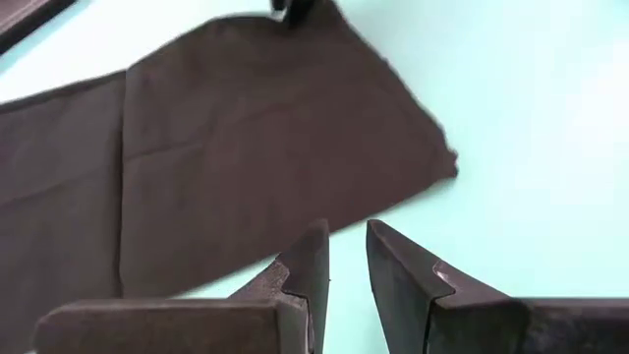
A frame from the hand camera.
### I'd like the distance from the camera to the spot at pixel <124, 74>.
(A) 20 inches (B) 12 inches (C) 35 inches (D) 7 inches
B

### In this image, is the spot at pixel <37, 253> over 20 inches away from the camera?
(A) No (B) Yes
A

### How do the spot at pixel <314, 324> and the spot at pixel <66, 69> compare, which is closer to the camera?
(A) the spot at pixel <66, 69> (B) the spot at pixel <314, 324>
B

### How far away does the spot at pixel <203, 84> sit from the point where this was shot?
(A) 11 inches (B) 5 inches
A

